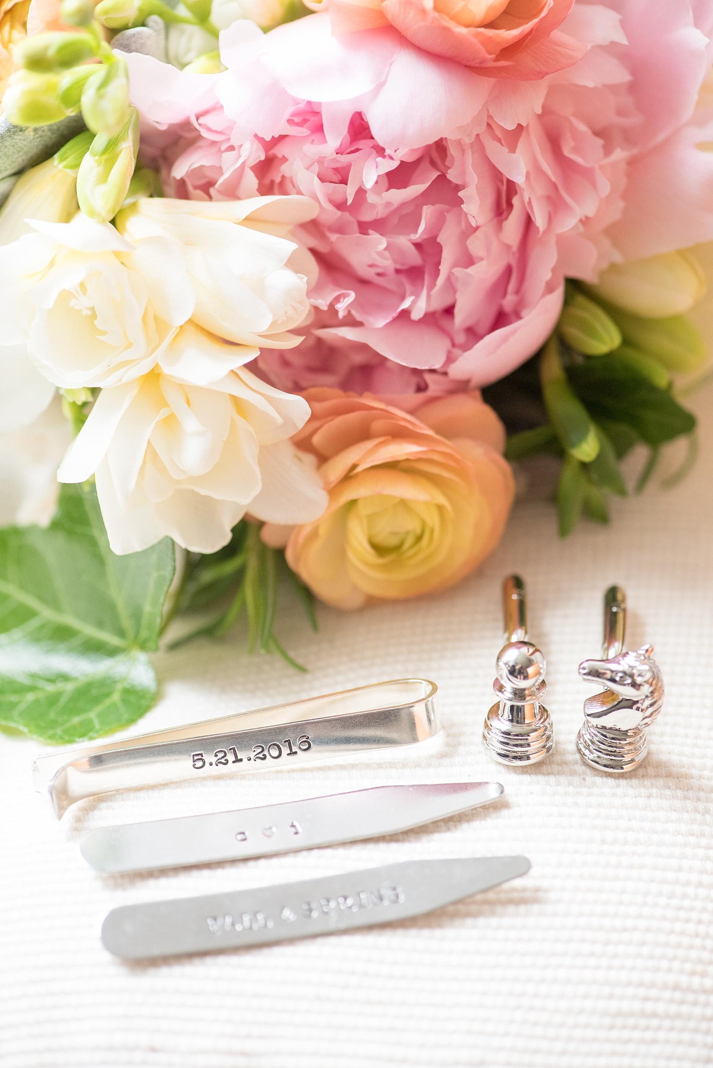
The peach rose seen at (399, 496) has a width of 4.5 cm.
The cream white flower seen at (193, 458) has a width of 3.8 cm.
The pair of silver cufflinks seen at (603, 709) has a width of 2.7 cm.
